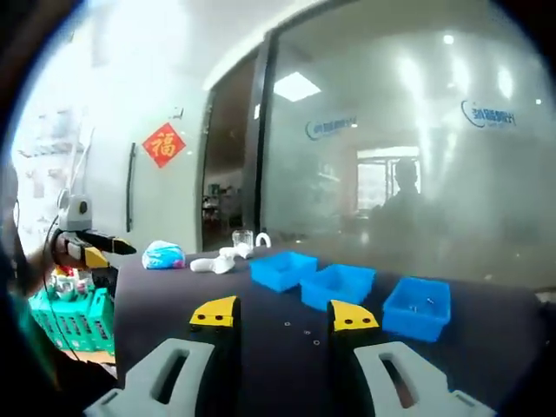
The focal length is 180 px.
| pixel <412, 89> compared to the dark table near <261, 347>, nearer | The dark table near <261, 347> |
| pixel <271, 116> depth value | 898 millimeters |
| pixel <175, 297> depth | 314 millimeters |
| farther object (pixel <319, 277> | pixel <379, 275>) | Pixel <379, 275> |
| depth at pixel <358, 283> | 409 millimeters |
